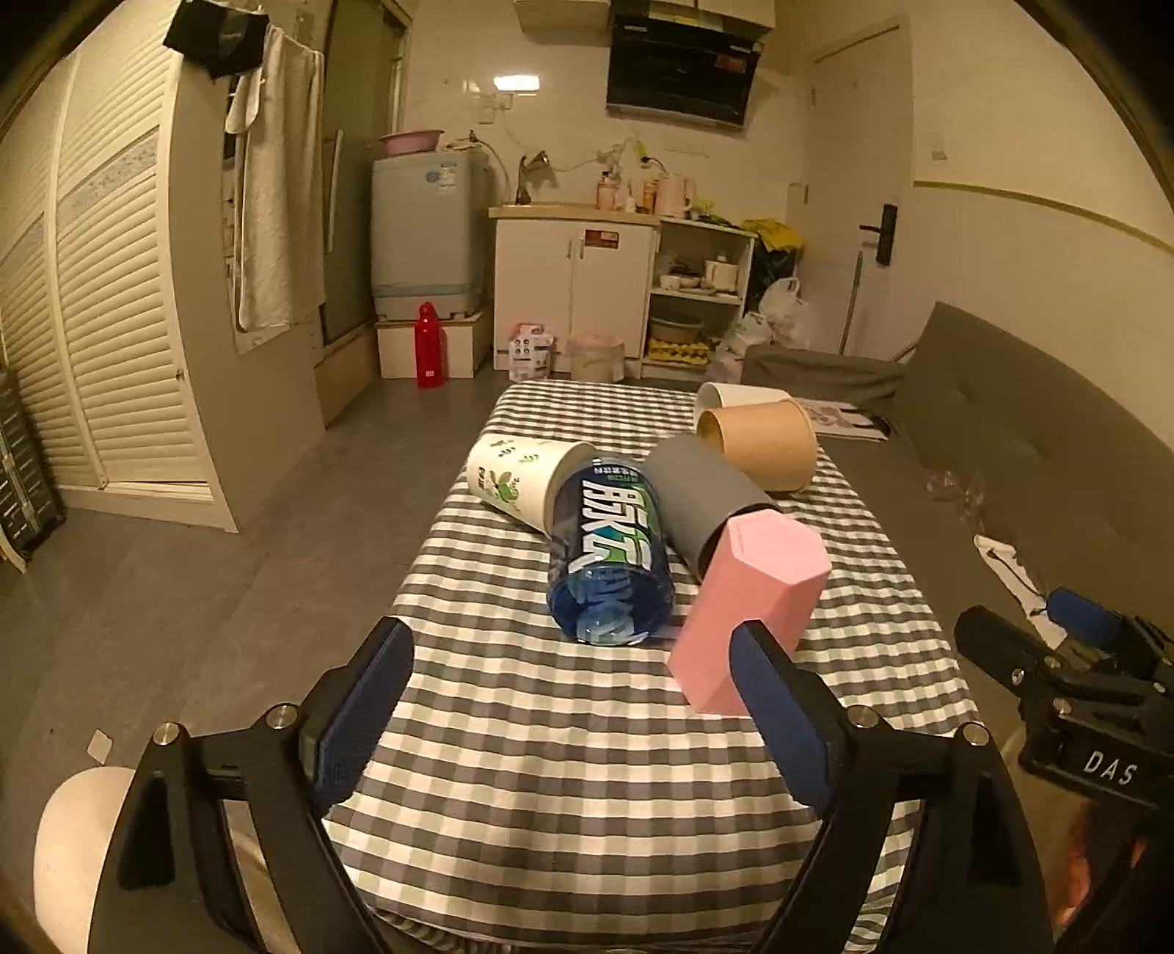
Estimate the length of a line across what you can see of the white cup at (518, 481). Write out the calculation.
Physical size: about 5.6 cm
Opposite edges: (503, 511), (541, 439)
Size in pixels = sqrt((541 - 503)^2 + (511 - 439)^2) = 81 px
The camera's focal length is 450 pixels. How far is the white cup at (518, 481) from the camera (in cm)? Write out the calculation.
Depth = focal length * physical size / size in pixels = 450 * 5.6 / 81 = 31.1 cm
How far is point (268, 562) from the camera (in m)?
0.949
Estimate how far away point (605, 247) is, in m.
1.769
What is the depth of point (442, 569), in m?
0.285
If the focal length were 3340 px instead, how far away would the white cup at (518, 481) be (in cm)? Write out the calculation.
Depth = focal length * physical size / size in pixels = 3340 * 5.6 / 81 = 230.9 cm
